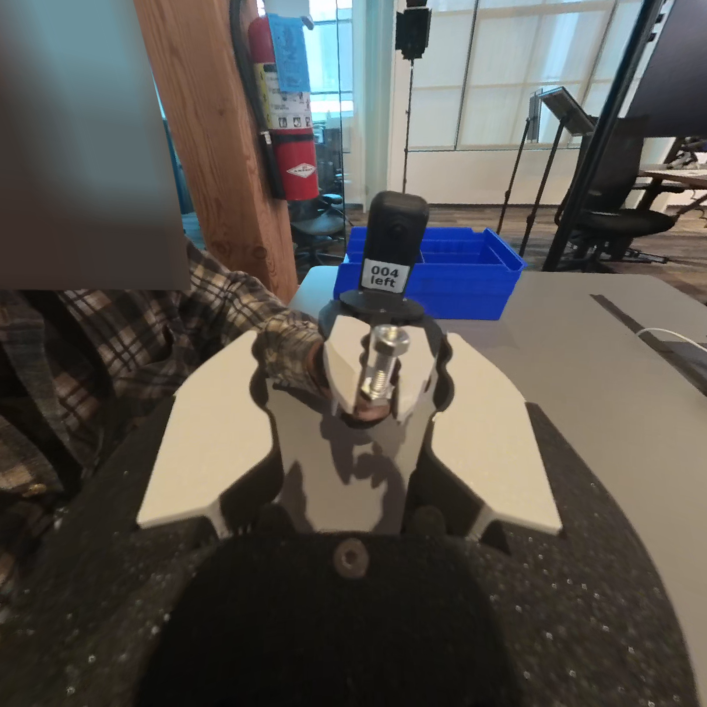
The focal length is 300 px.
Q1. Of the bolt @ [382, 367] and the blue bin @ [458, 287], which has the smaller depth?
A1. bolt

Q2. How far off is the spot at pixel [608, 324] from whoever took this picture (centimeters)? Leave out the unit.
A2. 49.8

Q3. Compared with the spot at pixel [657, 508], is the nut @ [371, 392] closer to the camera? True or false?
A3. true

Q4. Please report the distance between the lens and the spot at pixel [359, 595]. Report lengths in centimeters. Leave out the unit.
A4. 4.5

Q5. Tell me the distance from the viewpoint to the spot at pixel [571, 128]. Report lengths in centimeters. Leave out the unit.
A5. 159.7

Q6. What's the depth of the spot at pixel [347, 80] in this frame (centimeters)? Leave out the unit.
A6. 363.4

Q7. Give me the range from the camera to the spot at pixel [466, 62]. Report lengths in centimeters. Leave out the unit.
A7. 375.8

